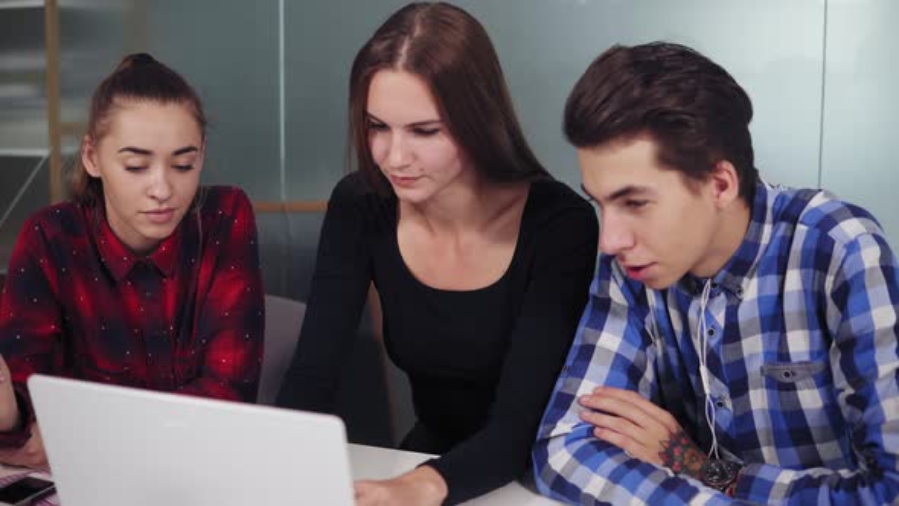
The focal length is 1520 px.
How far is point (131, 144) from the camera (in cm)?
168.1
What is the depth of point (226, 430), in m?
1.164
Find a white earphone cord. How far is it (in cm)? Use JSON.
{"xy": [706, 369], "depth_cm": 150.8}
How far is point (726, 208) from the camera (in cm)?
145.9
